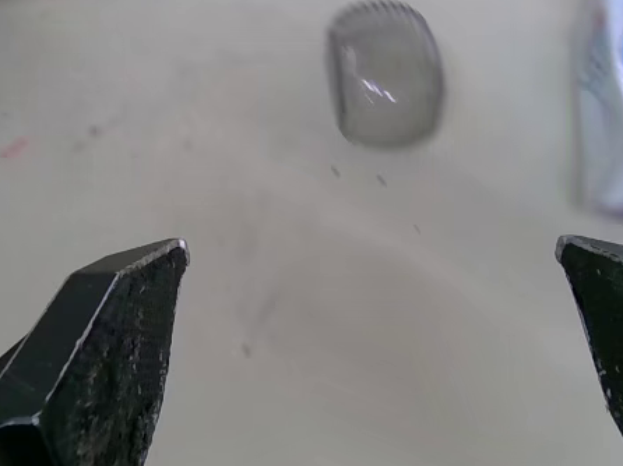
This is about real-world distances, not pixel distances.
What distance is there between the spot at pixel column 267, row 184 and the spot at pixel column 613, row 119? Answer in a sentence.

They're about 12.5 cm apart.

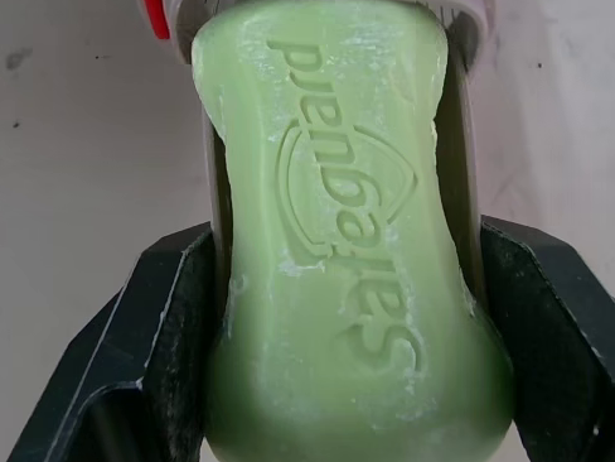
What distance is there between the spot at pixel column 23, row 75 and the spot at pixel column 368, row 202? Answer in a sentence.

They're about 12.2 cm apart.

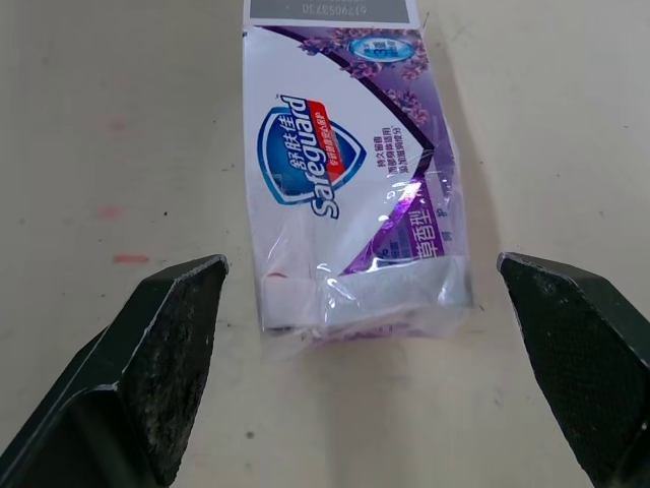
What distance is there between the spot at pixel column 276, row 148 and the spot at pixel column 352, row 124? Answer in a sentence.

They're about 2.4 cm apart.

